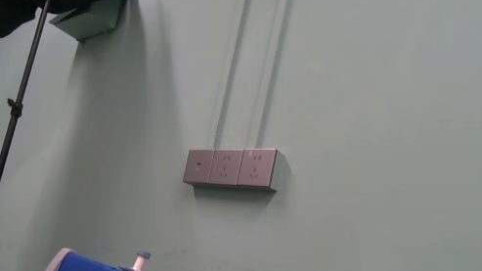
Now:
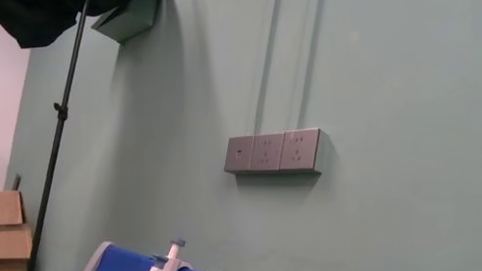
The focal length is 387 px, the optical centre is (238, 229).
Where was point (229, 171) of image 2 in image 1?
[187, 182]
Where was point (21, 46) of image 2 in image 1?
out of view
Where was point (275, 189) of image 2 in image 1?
[232, 202]
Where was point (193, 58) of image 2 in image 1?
[156, 66]
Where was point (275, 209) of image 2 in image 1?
[231, 222]
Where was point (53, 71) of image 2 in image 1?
[1, 61]
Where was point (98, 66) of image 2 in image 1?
[53, 61]
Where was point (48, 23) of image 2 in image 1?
[5, 15]
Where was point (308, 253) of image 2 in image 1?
[261, 266]
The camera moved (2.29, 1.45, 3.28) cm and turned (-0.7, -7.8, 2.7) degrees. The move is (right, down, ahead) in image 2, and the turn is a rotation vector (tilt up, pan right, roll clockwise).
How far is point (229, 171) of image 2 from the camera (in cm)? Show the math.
Match in image 1: (187, 182)
Lens distortion: small
Without the rotation = (187, 182) rotated by (0.7, 7.8, -2.7) degrees = (238, 179)
Disparity in x = 238 − 229 = 9 px, too small to triangulate
Depth ≈ 95.6 cm
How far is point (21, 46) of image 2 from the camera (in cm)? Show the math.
Match in image 1: out of view, so can't triangulate
Depth ≈ 115.7 cm
